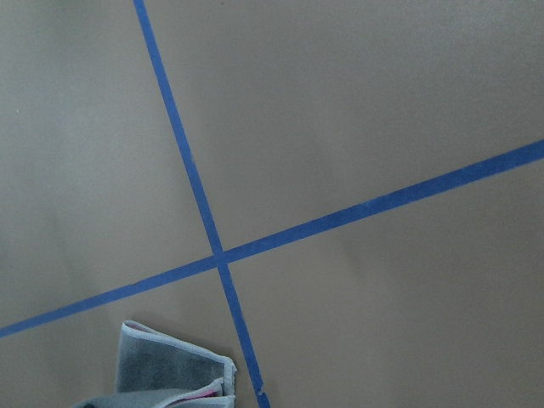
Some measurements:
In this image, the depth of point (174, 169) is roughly 0.33 meters.
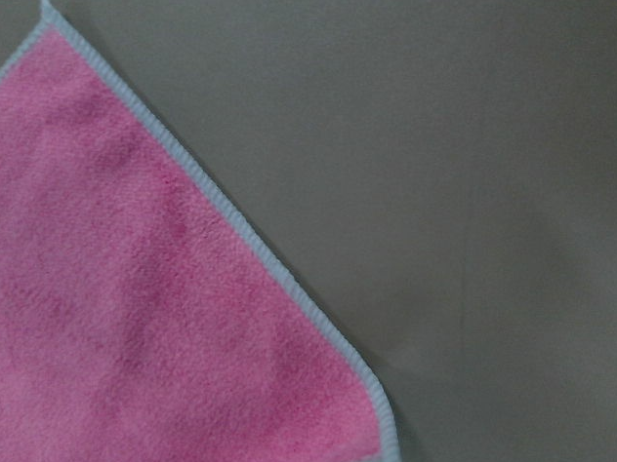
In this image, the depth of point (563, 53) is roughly 0.15 meters.
